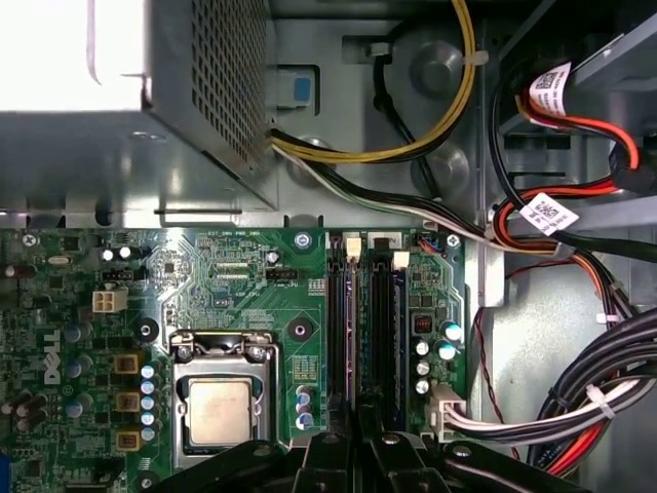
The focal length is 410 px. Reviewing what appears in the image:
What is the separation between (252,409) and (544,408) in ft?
0.416

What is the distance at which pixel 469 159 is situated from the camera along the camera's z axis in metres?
0.207

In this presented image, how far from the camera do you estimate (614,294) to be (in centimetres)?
16.3

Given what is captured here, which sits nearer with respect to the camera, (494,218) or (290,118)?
(494,218)

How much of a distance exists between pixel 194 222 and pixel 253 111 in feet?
0.259

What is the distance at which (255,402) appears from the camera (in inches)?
7.57

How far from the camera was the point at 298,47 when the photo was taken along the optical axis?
20.8 centimetres

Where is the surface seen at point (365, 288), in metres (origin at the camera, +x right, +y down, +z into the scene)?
(0.017, 0.017, 0.184)

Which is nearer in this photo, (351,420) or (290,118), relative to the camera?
(351,420)

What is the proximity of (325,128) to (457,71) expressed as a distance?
74mm

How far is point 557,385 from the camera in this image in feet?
0.513

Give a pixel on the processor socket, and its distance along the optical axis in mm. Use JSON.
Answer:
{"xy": [222, 406], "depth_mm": 192}

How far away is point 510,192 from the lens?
0.141m

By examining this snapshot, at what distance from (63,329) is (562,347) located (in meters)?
0.255

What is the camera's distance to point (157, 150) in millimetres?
79

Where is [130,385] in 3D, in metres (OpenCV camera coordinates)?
(-0.096, 0.065, 0.195)

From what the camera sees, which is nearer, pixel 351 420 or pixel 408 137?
pixel 351 420

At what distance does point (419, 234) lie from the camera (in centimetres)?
19.6
